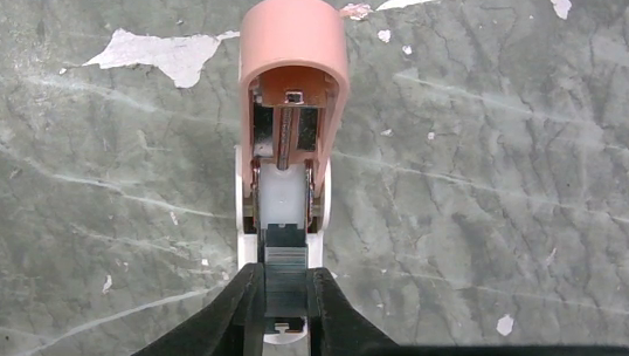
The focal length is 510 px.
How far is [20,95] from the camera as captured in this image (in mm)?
155

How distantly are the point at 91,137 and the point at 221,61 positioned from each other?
4.7cm

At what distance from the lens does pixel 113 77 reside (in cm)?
15.8

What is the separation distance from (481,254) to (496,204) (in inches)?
0.73

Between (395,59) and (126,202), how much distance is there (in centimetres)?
9.8

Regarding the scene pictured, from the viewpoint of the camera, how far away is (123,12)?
156 millimetres

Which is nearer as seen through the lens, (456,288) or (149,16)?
(149,16)

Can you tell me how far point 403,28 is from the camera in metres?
0.167

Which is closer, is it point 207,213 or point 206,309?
point 206,309

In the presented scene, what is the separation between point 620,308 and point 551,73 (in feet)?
0.304

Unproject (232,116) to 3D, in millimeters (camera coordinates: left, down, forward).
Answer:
(26, -19, 163)

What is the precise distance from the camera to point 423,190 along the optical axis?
0.174 meters

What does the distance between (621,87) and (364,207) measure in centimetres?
9.8

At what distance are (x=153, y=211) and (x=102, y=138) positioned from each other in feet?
0.091

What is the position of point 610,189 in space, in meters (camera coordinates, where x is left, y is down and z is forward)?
(-0.106, 0.004, 0.182)

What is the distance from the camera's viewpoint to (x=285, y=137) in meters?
0.126

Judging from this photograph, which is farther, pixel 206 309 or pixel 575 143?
pixel 575 143

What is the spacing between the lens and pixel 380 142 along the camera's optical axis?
170 mm

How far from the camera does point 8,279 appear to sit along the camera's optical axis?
0.161 meters

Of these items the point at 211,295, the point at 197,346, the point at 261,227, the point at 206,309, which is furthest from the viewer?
the point at 211,295

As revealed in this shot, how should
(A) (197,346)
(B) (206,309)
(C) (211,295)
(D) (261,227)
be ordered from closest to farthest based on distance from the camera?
(A) (197,346) → (B) (206,309) → (D) (261,227) → (C) (211,295)

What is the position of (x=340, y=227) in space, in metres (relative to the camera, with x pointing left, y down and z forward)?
(-0.009, 0.017, 0.172)

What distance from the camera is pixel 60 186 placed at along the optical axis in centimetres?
15.9
